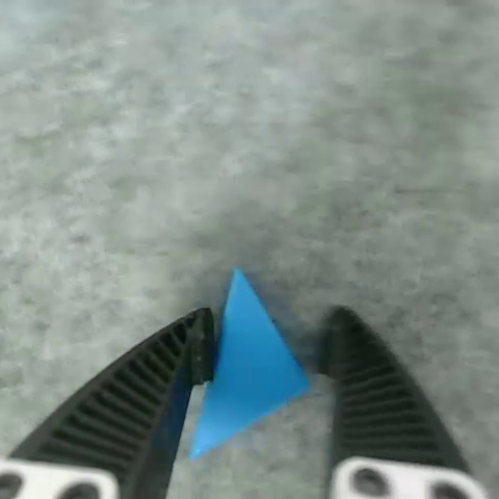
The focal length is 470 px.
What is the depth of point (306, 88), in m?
0.122
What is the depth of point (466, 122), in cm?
12.0
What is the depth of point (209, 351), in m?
0.114
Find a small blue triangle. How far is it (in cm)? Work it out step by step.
Pixel: (250, 365)
Endpoints: (216, 363), (308, 386)
Apparent size = √((308 − 216)² + (386 − 363)²) = 95 px
Actual size ≈ 2.3 cm
Distance = focal length × actual size ÷ apparent size = 470 × 2.3 ÷ 95 = 11.4 cm
